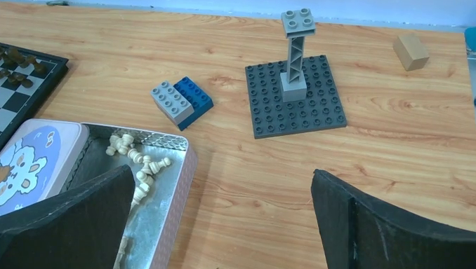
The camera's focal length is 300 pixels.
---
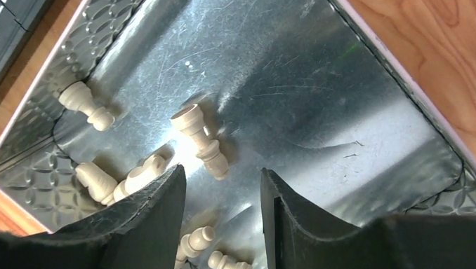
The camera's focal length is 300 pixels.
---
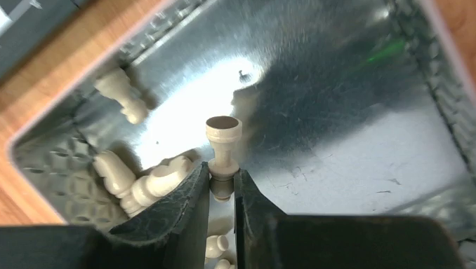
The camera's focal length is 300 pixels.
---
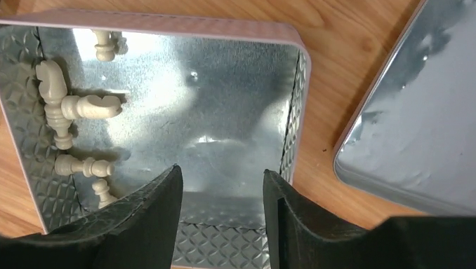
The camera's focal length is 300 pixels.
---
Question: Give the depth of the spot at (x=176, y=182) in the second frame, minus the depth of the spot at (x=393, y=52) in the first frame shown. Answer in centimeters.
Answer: -34.5 centimeters

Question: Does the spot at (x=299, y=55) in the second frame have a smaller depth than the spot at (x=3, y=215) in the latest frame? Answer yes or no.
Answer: Yes

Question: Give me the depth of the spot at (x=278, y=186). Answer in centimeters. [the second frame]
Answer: Approx. 11.4 centimeters

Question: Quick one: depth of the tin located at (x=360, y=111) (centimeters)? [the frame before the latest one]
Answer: Approx. 14.3 centimeters

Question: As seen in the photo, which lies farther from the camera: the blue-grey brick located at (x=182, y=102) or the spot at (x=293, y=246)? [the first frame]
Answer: The blue-grey brick located at (x=182, y=102)

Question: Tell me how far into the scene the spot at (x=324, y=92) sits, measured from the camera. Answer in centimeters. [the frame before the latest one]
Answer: Approx. 14.3 centimeters

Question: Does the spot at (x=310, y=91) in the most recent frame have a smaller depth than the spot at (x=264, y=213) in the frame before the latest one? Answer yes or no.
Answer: No

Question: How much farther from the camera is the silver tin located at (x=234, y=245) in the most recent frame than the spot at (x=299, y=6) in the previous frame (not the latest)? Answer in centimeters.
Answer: 11.9 centimeters

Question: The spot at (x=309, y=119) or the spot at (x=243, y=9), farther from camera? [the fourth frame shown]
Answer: The spot at (x=309, y=119)

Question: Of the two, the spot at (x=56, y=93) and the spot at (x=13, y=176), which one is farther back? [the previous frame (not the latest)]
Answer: The spot at (x=13, y=176)

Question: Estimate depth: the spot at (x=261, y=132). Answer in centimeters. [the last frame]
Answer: Approx. 22.0 centimeters

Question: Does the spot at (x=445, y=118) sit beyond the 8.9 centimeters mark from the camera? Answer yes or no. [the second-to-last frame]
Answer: Yes

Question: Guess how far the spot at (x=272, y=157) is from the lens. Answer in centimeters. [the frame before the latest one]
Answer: Approx. 16.2 centimeters

